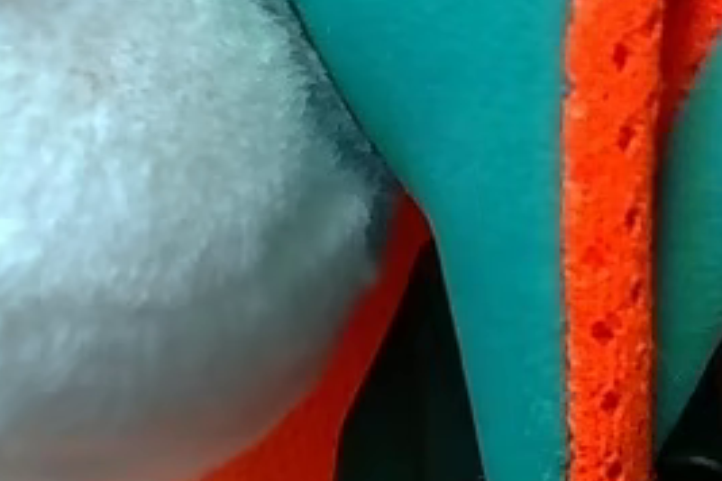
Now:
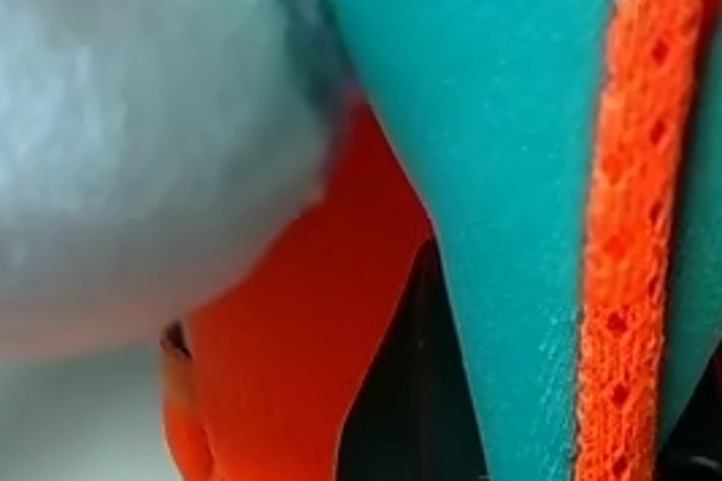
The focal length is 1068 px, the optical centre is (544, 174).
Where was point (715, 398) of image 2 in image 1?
on the gripper
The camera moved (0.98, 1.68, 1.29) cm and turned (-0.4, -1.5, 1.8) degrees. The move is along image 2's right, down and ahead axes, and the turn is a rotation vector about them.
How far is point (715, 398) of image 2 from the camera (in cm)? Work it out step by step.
In image 1: it moves with the camera, so can't triangulate
Depth ≈ 9.2 cm
